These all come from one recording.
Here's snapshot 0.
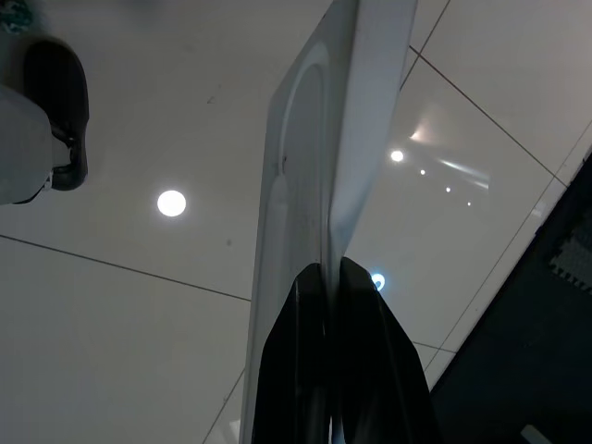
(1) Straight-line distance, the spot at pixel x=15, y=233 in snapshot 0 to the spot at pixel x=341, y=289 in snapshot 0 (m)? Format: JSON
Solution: {"answer_m": 0.637}
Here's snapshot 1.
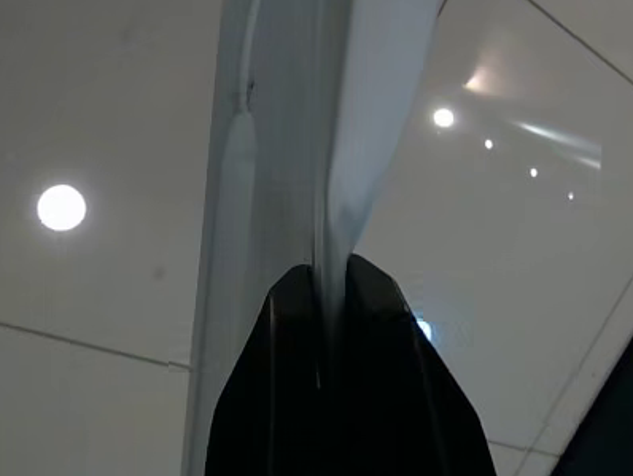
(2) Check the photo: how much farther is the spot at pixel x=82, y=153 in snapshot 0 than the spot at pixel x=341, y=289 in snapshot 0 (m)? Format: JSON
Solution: {"answer_m": 0.458}
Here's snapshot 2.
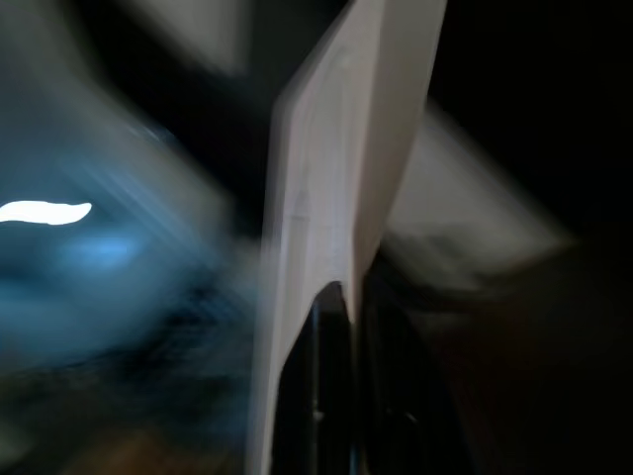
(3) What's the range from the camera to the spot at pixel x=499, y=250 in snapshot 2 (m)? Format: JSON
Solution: {"answer_m": 0.839}
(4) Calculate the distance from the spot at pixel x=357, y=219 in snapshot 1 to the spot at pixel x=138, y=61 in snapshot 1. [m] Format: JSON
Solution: {"answer_m": 0.560}
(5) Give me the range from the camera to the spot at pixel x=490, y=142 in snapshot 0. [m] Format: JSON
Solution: {"answer_m": 0.800}
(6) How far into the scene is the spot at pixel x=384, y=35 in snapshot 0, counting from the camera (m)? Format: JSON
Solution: {"answer_m": 0.087}
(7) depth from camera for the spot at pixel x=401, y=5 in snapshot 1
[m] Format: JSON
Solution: {"answer_m": 0.087}
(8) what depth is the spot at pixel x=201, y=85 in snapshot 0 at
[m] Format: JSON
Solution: {"answer_m": 0.577}
